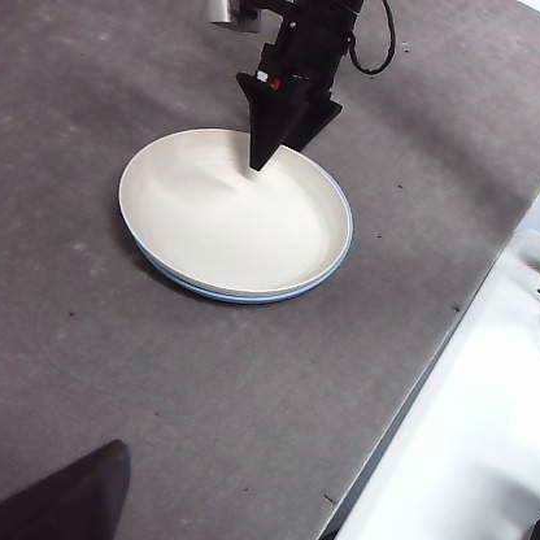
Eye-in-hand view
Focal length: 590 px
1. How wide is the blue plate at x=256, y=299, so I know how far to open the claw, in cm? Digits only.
21
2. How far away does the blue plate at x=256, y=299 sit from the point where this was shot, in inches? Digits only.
20
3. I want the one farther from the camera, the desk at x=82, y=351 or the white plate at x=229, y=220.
white plate
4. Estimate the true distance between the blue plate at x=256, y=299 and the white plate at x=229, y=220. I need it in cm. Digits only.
10
